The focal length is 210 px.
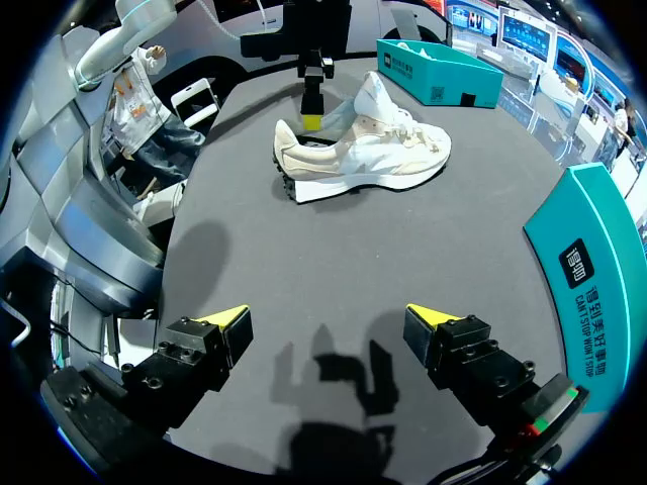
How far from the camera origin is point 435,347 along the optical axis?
7.4 cm

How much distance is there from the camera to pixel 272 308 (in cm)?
24.5

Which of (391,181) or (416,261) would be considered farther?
(391,181)

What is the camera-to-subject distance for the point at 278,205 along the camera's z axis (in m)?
0.330

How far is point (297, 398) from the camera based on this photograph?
184 millimetres

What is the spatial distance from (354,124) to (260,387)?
1.111 ft

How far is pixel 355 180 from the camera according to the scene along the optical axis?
1.004 feet

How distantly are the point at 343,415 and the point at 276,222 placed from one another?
272 millimetres

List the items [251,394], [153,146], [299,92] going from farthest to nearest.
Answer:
[153,146] → [299,92] → [251,394]

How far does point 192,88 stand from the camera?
1489 millimetres

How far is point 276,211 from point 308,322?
0.573ft

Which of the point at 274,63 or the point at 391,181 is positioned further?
the point at 274,63

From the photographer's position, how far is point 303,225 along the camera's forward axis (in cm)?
30.3

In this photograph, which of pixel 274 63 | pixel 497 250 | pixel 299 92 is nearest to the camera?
pixel 497 250

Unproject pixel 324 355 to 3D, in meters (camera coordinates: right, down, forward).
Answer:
(-0.002, 0.134, 0.209)

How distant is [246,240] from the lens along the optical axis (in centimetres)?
30.4

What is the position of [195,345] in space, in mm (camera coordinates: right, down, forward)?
(-50, 43, 63)

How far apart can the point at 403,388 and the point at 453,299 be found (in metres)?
0.119

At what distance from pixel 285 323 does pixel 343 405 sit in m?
0.118

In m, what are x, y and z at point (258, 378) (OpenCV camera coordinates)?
(-0.079, 0.169, 0.200)

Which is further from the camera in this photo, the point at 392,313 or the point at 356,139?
the point at 356,139

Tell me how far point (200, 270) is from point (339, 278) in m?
0.212

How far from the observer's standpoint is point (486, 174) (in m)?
0.308
